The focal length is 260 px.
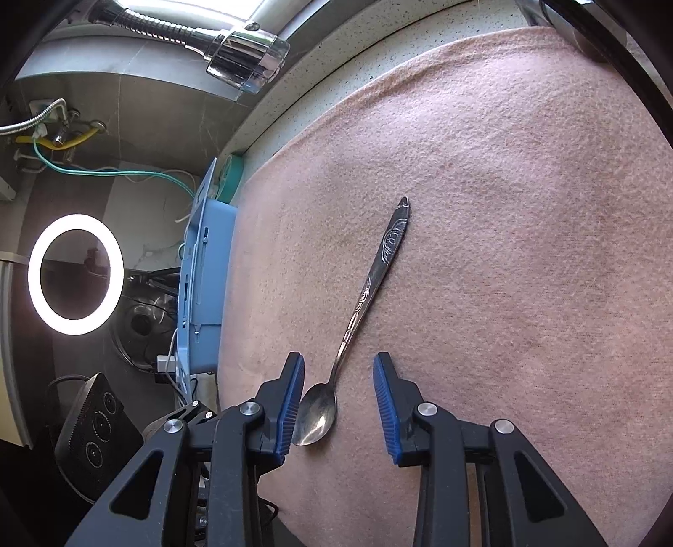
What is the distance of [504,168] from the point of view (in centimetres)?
8.2

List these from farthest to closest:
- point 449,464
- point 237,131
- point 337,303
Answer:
1. point 237,131
2. point 337,303
3. point 449,464

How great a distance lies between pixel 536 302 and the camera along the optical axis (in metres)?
0.072

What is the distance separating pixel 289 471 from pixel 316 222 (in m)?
0.204

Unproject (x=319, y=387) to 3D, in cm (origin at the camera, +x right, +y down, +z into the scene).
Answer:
(-1.2, 6.0, 15.6)

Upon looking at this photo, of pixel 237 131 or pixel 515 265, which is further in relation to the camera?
pixel 237 131

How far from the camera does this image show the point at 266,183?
26.2cm

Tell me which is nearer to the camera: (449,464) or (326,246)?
(449,464)

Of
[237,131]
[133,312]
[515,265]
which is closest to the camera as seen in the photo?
[515,265]

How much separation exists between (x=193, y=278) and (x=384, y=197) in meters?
0.277

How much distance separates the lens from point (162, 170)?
0.548 m

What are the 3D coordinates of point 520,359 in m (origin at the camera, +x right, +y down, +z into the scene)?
(0.065, 0.024, 0.074)

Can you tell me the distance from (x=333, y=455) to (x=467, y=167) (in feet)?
0.578

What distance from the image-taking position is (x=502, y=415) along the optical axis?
0.075 metres

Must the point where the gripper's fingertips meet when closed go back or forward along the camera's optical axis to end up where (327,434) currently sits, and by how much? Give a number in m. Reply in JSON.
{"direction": "forward", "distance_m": 0.020}

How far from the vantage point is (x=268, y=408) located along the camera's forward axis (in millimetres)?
83

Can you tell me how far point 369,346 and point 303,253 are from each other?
0.303 ft

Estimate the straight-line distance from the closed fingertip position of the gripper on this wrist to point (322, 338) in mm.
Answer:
37

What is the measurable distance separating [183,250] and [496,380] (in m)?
0.532

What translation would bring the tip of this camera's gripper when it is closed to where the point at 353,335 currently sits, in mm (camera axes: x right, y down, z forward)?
(7, -13, 11)

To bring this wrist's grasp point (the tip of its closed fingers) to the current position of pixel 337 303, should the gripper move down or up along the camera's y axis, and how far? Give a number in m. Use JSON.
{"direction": "up", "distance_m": 0.030}

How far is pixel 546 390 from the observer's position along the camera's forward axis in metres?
0.064

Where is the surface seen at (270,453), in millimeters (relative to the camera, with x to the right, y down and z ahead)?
(-20, 48, 65)

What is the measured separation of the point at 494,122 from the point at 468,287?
7.8cm

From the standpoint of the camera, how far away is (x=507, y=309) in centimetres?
8.0

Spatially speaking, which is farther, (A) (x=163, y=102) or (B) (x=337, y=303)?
(A) (x=163, y=102)

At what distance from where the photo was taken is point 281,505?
18.9 cm
